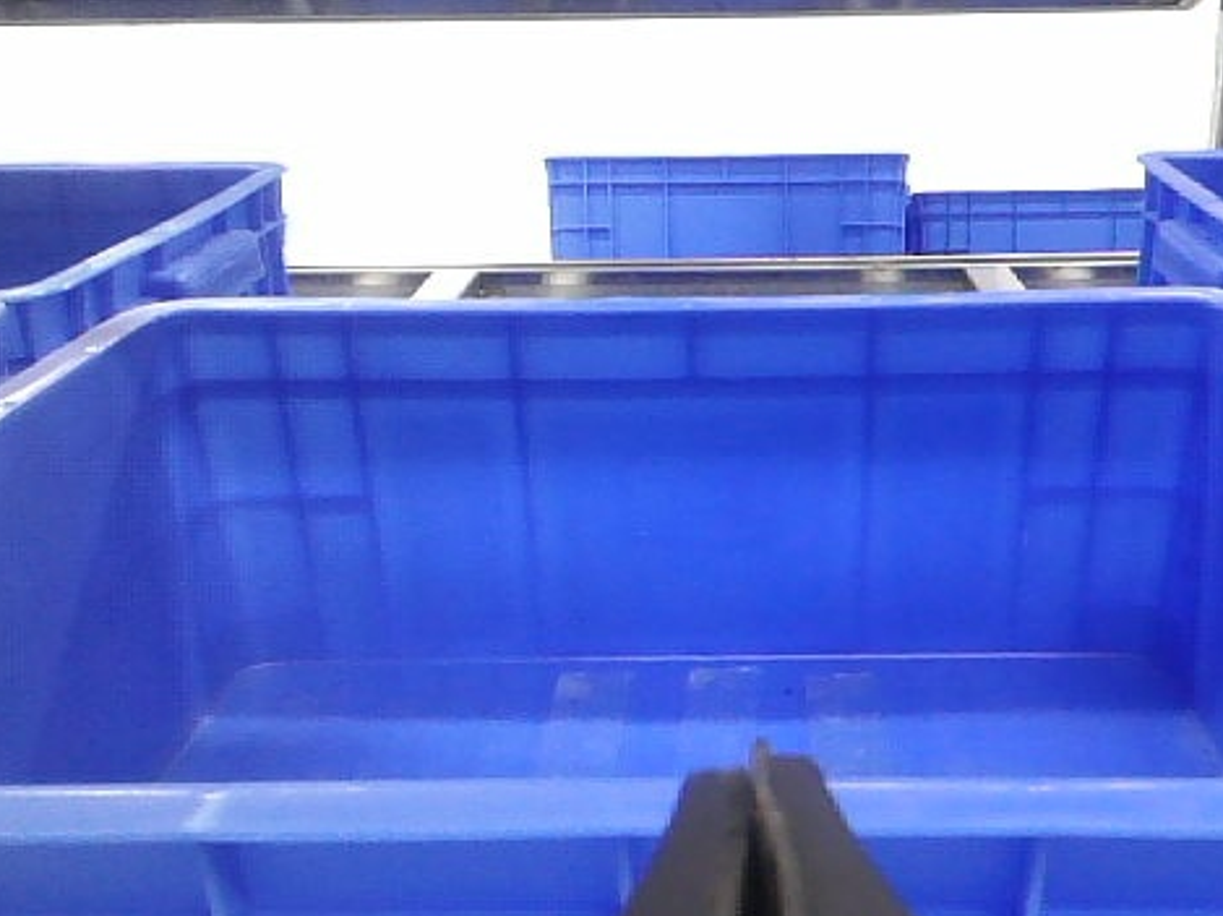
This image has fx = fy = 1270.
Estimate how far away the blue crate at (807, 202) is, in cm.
144.7
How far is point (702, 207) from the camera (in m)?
1.457
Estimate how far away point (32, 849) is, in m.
0.211
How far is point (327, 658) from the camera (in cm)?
54.7
